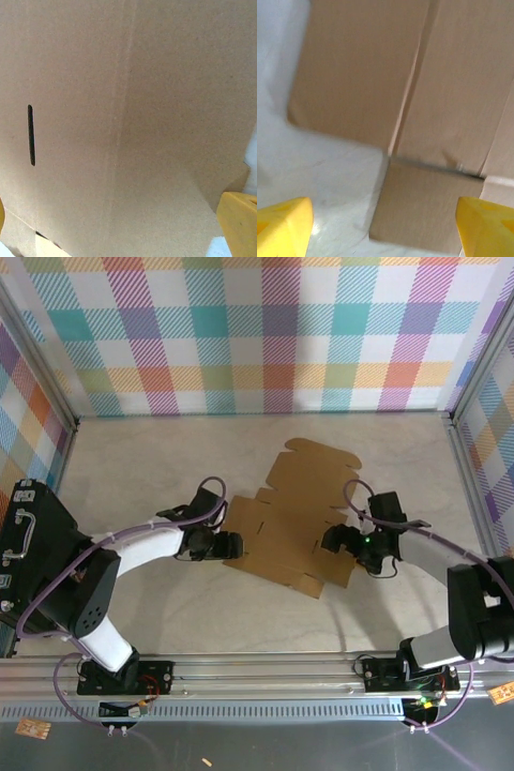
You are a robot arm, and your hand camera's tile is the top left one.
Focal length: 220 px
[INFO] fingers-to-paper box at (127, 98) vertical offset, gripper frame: Up by 3.8 cm.
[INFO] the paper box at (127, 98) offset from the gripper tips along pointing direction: 2.7 cm.
